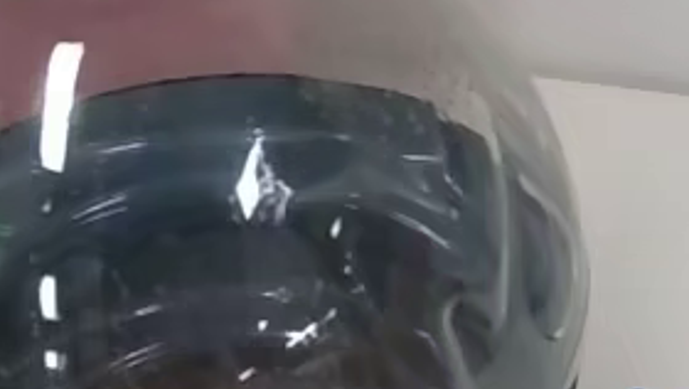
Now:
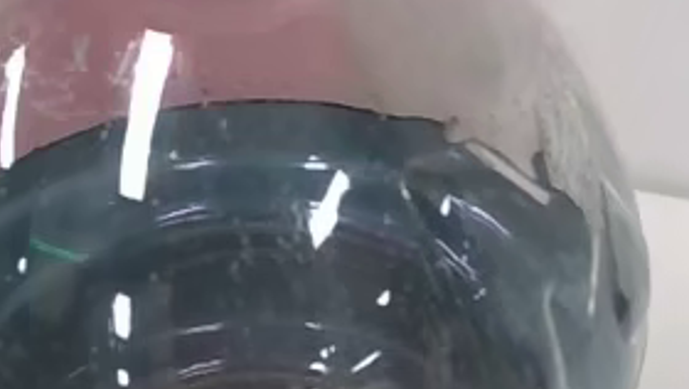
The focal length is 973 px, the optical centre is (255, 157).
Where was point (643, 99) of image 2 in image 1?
out of view
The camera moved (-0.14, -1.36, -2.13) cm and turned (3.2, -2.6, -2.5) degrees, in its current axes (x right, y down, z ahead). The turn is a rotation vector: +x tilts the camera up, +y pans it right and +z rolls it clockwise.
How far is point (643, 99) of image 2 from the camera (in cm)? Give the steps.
Same point in image 1: out of view, so can't triangulate
Estimated depth ≈ 31.6 cm
